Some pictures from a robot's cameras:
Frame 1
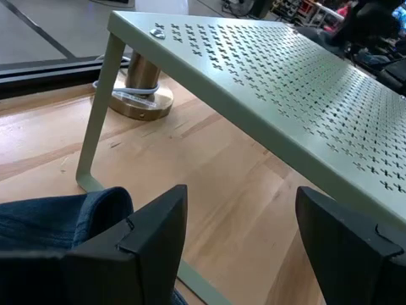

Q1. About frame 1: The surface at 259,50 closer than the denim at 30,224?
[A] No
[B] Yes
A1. [A]

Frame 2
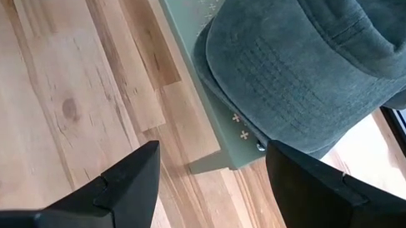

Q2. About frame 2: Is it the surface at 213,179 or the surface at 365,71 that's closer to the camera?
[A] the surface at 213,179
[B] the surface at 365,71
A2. [B]

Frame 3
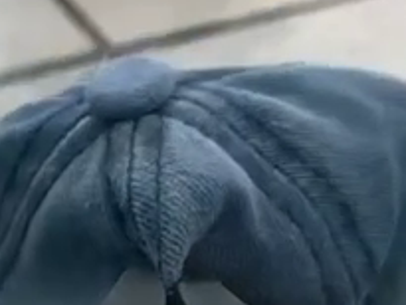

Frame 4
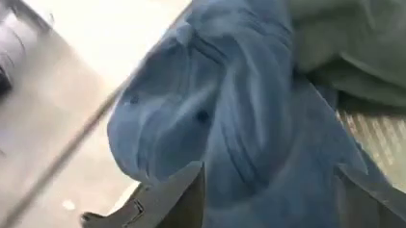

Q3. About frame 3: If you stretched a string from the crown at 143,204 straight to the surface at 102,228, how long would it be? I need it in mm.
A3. 9 millimeters

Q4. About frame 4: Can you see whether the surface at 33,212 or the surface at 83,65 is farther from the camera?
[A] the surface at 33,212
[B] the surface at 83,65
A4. [B]

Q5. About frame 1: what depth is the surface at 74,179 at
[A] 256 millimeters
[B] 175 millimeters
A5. [A]

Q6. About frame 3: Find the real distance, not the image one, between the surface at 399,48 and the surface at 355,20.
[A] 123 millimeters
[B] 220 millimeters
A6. [B]

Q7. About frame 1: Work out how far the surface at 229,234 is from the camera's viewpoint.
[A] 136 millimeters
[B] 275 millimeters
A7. [B]

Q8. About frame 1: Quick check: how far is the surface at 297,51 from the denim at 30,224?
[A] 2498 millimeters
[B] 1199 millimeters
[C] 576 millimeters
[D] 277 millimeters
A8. [D]

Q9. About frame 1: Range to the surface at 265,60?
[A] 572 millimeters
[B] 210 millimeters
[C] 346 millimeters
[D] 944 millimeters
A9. [B]

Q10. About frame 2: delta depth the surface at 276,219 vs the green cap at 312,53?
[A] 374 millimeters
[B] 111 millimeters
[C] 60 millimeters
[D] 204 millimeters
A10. [D]

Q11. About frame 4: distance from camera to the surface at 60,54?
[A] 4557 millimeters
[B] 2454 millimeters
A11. [B]

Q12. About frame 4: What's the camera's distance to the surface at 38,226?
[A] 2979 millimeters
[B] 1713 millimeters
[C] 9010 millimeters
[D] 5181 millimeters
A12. [B]

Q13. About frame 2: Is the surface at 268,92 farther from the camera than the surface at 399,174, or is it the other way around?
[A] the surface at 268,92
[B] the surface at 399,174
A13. [B]

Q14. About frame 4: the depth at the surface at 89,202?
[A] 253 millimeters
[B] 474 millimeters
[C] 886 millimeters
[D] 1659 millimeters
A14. [D]

